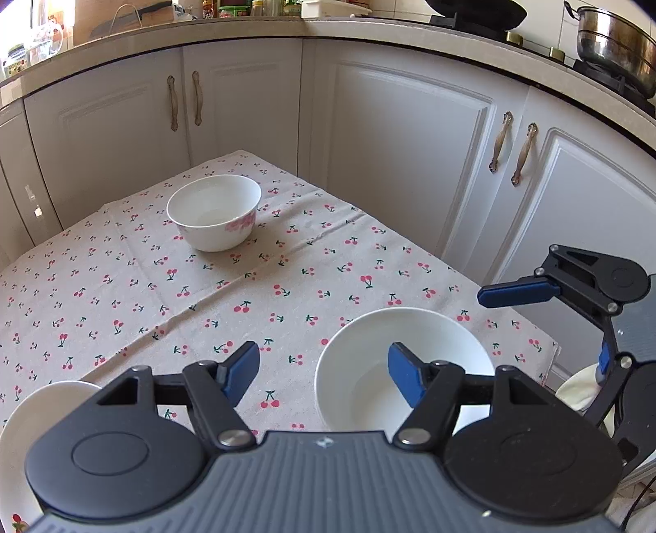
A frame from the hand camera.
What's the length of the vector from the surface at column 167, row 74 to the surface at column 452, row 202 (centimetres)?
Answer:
74.4 centimetres
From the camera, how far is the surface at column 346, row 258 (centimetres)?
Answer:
33.8 centimetres
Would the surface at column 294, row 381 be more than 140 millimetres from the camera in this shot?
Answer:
yes
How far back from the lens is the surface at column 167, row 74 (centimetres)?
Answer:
51.9 centimetres
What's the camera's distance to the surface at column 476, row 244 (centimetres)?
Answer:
68.2 centimetres
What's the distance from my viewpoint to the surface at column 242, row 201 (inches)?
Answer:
14.2 inches
